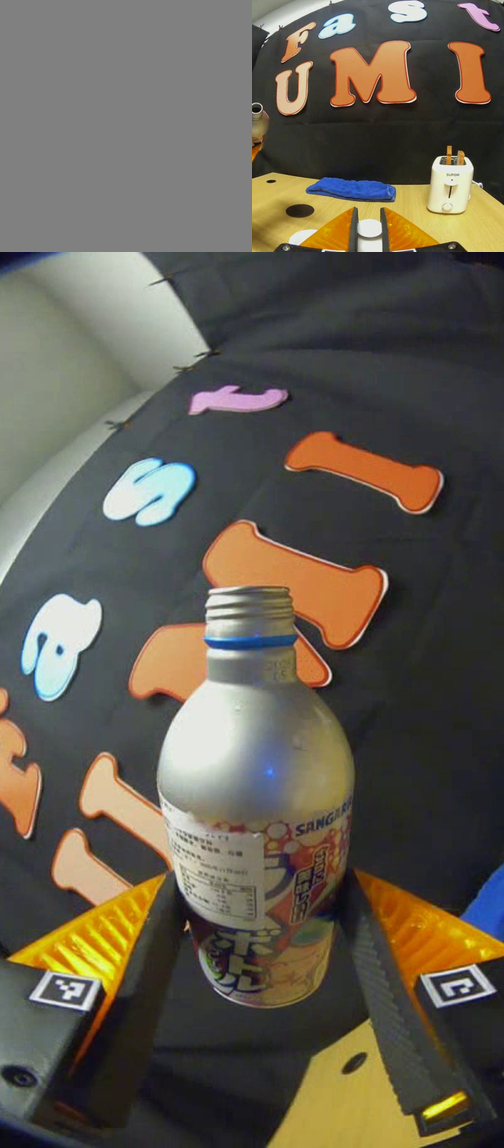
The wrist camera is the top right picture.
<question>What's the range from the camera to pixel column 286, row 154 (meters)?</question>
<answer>Approx. 0.83m</answer>
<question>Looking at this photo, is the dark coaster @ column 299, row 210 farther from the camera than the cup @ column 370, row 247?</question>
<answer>Yes</answer>
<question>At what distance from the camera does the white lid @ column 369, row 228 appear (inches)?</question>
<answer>Approx. 4in</answer>
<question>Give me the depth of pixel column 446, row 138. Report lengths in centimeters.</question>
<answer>Approx. 59cm</answer>
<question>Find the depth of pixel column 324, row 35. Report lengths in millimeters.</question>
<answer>Approx. 800mm</answer>
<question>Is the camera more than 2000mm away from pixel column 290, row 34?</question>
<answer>No</answer>
